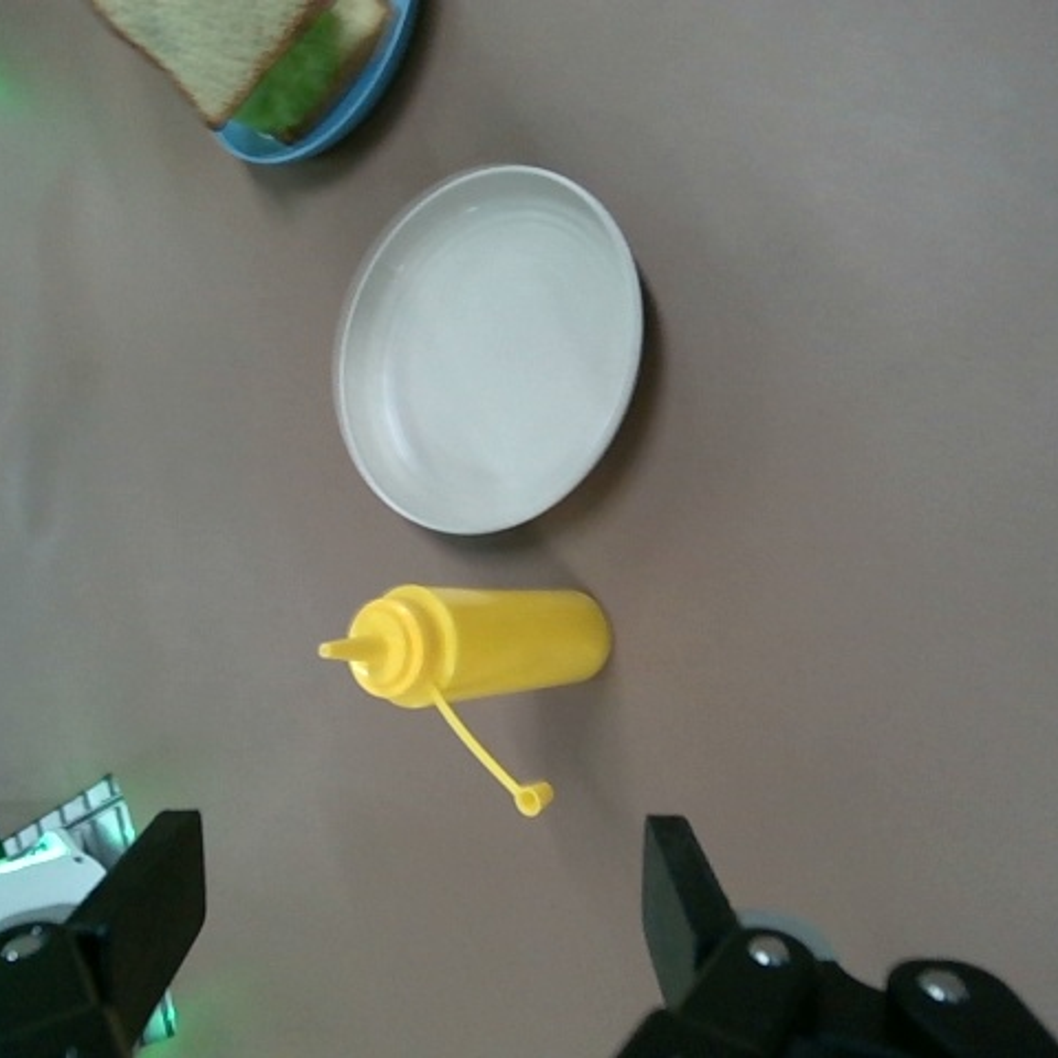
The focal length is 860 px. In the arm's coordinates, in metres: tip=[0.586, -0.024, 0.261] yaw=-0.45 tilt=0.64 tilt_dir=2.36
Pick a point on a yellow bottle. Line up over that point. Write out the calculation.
Yellow bottle: pixel (424, 649)
Spot straight below the gripper: (798, 702)
Error right in the image ≈ -0.091 m
Error up in the image ≈ 0.029 m
Image right, in the arm's axes = (cos(yaw), sin(yaw)) = (cos(-0.45), sin(-0.45)) = (0.900, -0.435)
Image up, in the arm's axes = (-sin(yaw), cos(yaw)) = (0.435, 0.900)
Move = error right × image right + error up × image up = -0.091 × (0.900, -0.435) + 0.029 × (0.435, 0.900) = (-0.069, 0.066) m
Goal = tip + move = (0.586, -0.024) + (-0.069, 0.066) = (0.517, 0.042) m
Distance to move = √((-0.069)² + 0.066²) = 0.095 m
Lined up before moving (within 0.02 m)? 0.095 ≥ 0.02, so no
